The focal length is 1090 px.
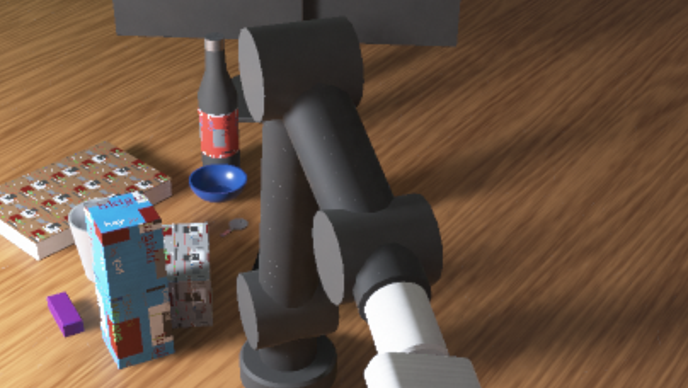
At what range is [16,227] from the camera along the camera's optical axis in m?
1.559

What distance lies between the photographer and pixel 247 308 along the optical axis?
1268 millimetres

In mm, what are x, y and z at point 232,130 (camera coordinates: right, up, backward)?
(-172, 99, -1698)

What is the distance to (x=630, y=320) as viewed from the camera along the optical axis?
1.448m

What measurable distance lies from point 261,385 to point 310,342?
77 millimetres

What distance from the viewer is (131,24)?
188.8 centimetres

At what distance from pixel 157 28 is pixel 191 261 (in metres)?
0.611

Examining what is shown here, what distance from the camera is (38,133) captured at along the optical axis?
184.8 centimetres

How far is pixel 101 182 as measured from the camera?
166.2 cm

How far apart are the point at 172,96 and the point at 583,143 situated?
2.401 feet

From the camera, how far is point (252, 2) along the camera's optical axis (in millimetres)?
1860

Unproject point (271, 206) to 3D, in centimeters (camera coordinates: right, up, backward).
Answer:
(-7.6, -1.4, -115.1)

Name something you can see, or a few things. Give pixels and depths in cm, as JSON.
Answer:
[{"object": "book", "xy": [57, 189], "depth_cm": 164.3}, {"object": "bottle", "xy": [218, 108], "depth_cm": 166.7}]

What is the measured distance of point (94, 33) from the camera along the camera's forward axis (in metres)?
2.189
